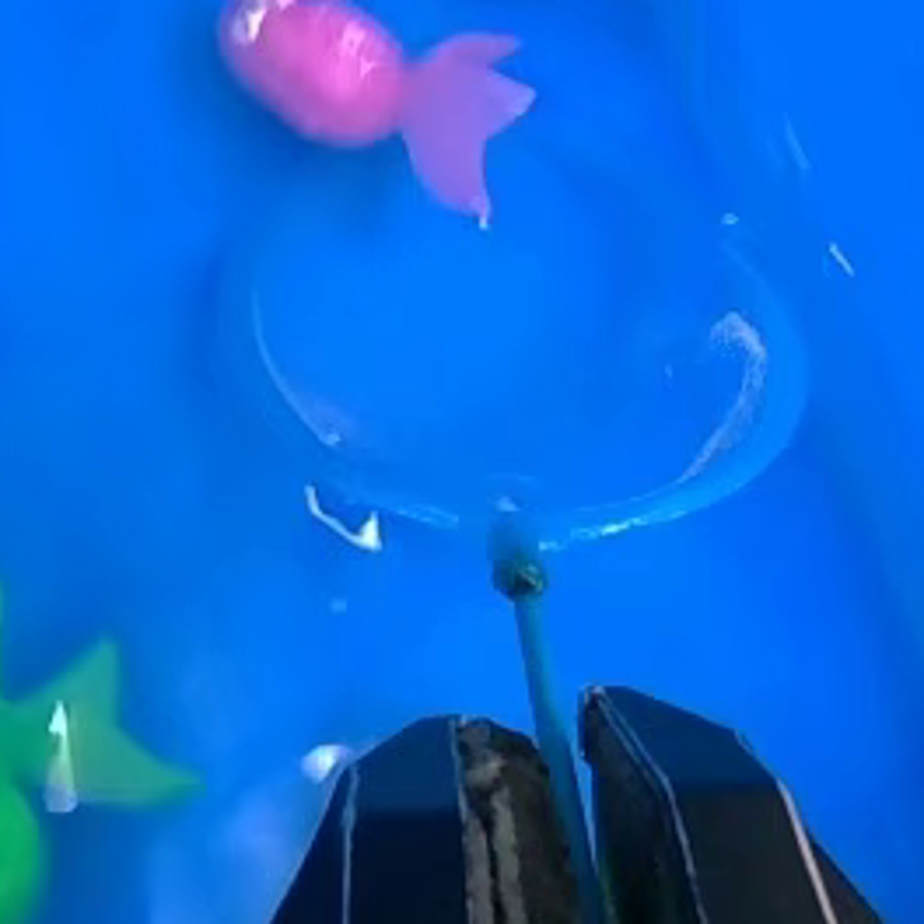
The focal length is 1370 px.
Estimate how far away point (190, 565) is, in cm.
14.9
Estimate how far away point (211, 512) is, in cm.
15.1
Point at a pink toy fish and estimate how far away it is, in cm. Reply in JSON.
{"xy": [309, 54], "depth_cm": 15.4}
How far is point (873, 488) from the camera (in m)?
0.18
